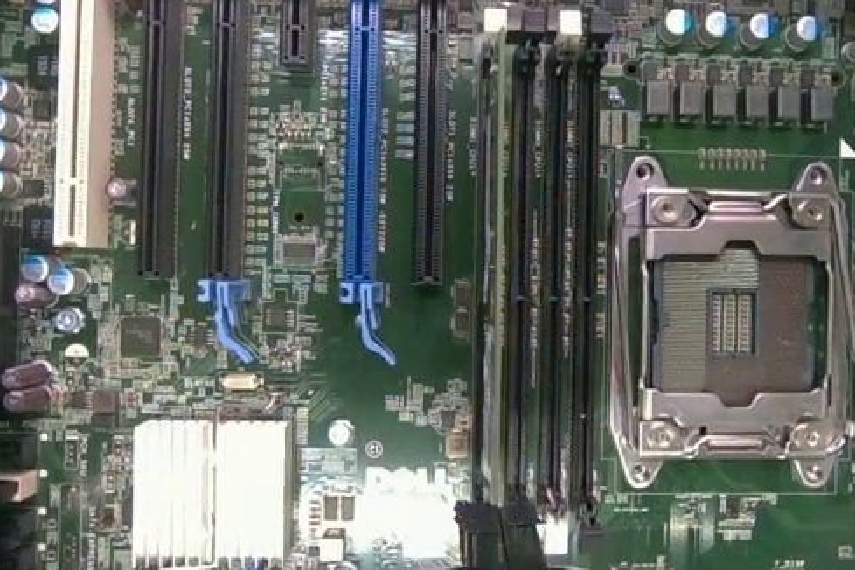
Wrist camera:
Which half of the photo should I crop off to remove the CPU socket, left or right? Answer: Right.
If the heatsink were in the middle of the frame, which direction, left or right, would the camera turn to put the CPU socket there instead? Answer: Right.
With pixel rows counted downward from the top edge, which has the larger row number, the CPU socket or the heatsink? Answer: The heatsink.
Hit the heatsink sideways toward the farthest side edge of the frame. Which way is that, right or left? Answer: Right.
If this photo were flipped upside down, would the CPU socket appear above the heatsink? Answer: No.
